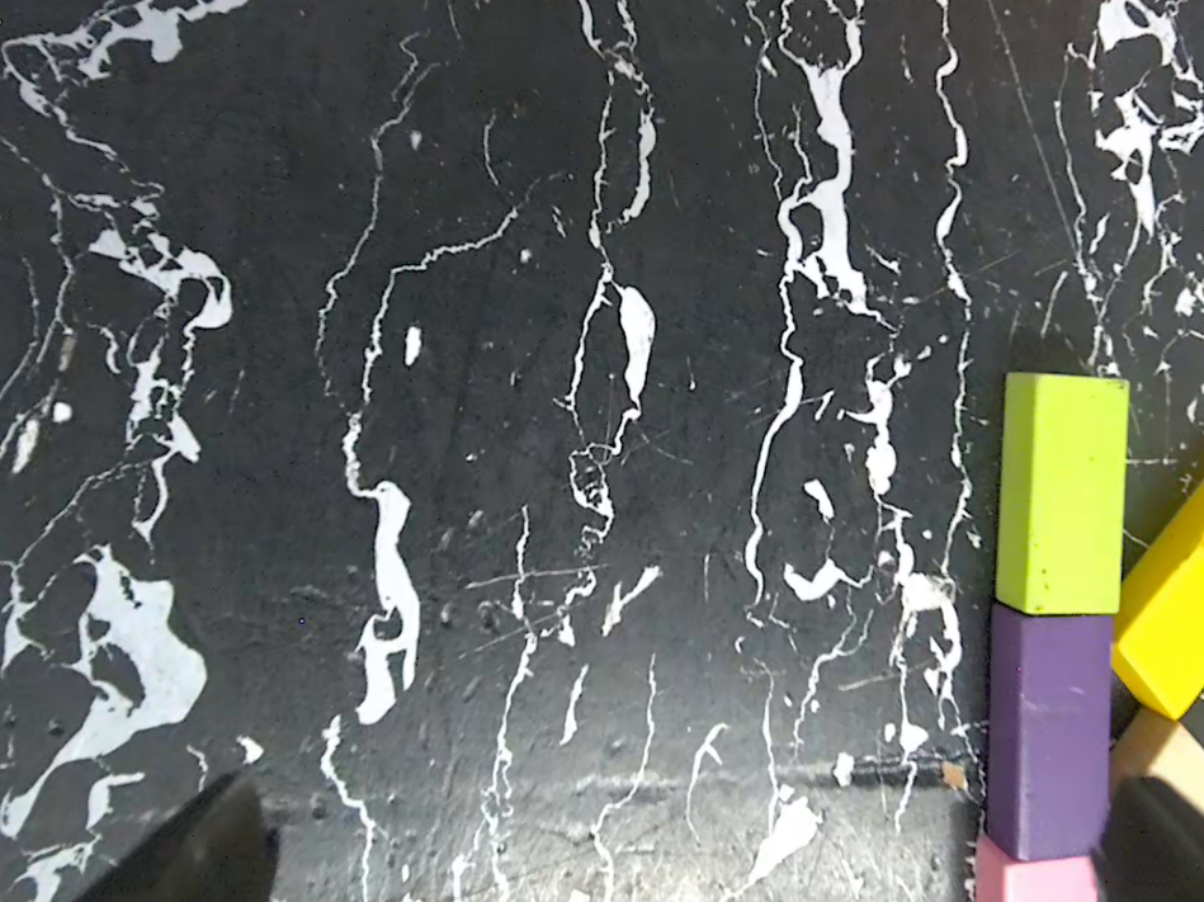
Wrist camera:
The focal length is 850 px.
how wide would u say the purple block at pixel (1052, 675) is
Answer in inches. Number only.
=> 1.3
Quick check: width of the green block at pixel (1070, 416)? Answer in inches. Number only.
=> 1.3
